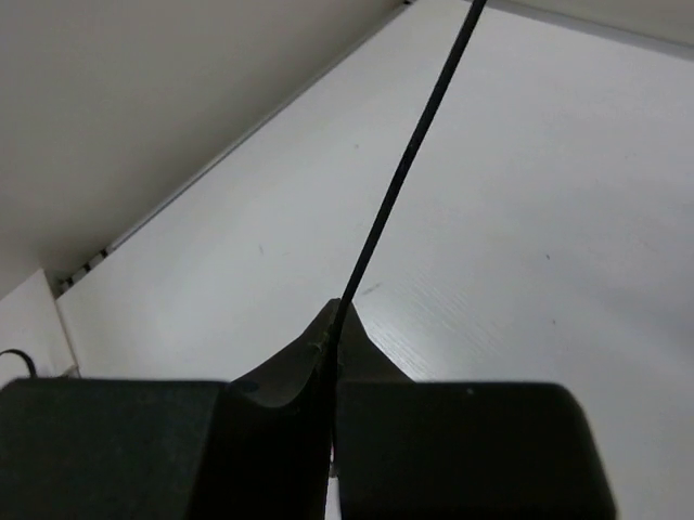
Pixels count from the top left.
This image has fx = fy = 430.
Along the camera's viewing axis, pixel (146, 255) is 21 inches out.
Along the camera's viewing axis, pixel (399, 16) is 25 inches out.
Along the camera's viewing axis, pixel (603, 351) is 13 inches out.
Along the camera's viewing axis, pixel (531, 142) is 17 inches out.
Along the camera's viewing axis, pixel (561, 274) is 14 inches out.
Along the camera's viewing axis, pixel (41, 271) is 23 inches out.
